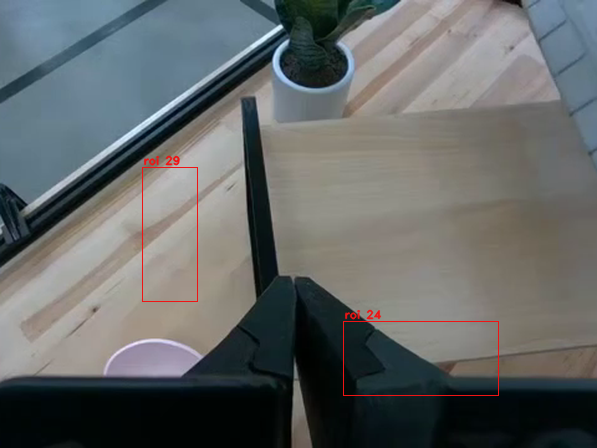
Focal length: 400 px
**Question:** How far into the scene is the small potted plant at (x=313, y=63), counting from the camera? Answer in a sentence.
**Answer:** Its depth is about 439 millimetres.

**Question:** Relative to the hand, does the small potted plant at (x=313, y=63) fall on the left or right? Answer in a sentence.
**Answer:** For the small potted plant at (x=313, y=63), it's right.

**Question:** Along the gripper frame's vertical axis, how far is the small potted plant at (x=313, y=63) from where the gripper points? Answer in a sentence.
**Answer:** Moving 74 millimetres up aligns it.

